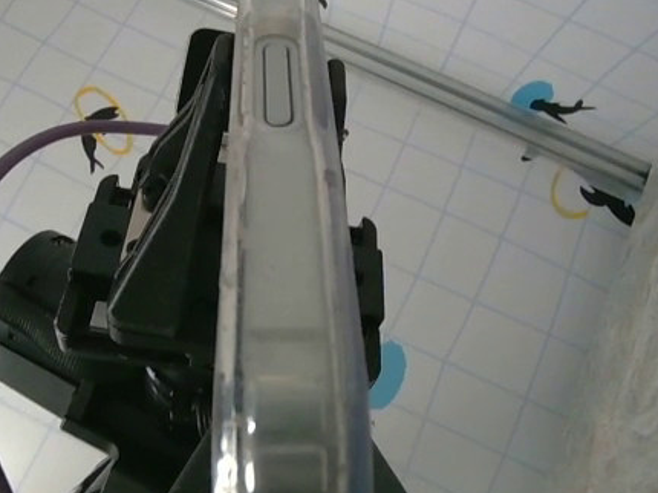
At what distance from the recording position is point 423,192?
0.80 meters

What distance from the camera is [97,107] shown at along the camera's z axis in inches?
30.62

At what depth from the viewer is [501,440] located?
0.74m

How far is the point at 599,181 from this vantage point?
821mm

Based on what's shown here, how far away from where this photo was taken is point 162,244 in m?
0.15

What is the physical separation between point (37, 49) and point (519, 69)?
64.0 cm

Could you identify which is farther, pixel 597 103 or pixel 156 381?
pixel 597 103

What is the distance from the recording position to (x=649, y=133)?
74.6 cm

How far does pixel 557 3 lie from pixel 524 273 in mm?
331

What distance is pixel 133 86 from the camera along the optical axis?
2.588 feet

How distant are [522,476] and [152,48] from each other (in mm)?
722

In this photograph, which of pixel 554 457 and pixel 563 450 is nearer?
pixel 563 450

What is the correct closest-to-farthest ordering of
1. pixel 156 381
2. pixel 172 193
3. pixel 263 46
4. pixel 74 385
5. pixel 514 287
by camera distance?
1. pixel 263 46
2. pixel 172 193
3. pixel 156 381
4. pixel 74 385
5. pixel 514 287

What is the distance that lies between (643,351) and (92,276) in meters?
0.57

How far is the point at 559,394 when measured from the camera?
2.493ft

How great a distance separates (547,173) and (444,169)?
0.451ft

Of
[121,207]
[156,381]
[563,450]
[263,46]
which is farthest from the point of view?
[563,450]

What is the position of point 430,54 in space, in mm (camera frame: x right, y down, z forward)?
(131, -250, 778)

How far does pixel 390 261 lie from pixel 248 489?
2.408 feet

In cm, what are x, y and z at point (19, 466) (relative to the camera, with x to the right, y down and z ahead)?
(-36.2, 25.7, 68.2)

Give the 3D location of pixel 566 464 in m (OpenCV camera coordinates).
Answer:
(0.240, 0.221, 0.645)

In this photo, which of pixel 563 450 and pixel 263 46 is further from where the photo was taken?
pixel 563 450

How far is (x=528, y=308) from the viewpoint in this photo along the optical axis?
30.72 inches
